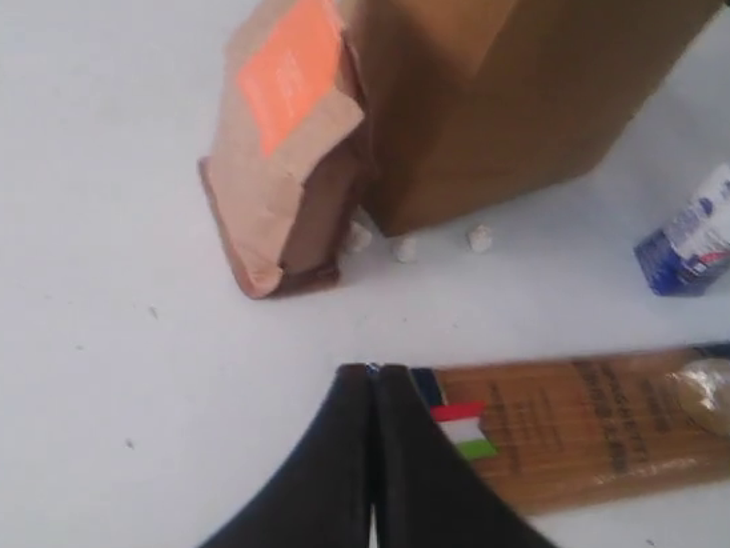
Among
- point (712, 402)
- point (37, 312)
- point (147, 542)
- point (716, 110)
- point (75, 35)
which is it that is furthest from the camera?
point (716, 110)

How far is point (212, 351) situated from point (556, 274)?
0.789 ft

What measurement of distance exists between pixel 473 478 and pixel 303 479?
0.021 meters

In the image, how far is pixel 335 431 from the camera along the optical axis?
0.301ft

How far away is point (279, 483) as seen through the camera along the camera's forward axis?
3.16 inches

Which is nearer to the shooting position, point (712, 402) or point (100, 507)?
point (100, 507)

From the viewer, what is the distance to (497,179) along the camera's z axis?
0.431 meters

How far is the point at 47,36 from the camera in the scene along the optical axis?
48.3 cm

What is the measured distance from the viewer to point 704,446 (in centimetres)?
37.7

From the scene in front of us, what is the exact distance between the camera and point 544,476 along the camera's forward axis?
342 millimetres

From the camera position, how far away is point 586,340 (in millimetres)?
428

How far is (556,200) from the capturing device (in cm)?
50.5

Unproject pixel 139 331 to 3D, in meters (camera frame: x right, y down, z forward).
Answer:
(-0.121, 0.030, 0.354)

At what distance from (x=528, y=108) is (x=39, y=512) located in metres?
0.314

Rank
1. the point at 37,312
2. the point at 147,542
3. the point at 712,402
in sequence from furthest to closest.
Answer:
the point at 712,402
the point at 37,312
the point at 147,542

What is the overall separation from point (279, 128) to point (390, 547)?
27.4 centimetres

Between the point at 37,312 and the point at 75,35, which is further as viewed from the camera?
the point at 75,35

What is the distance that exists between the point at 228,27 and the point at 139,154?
173mm

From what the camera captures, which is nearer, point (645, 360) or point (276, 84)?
point (276, 84)

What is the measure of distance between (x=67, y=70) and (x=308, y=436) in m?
0.459

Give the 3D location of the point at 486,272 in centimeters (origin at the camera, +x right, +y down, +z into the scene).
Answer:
(8.2, -0.1, 44.1)

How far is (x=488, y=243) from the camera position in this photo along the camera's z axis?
453mm

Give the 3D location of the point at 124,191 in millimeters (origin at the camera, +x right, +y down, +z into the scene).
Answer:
(-150, -52, 408)
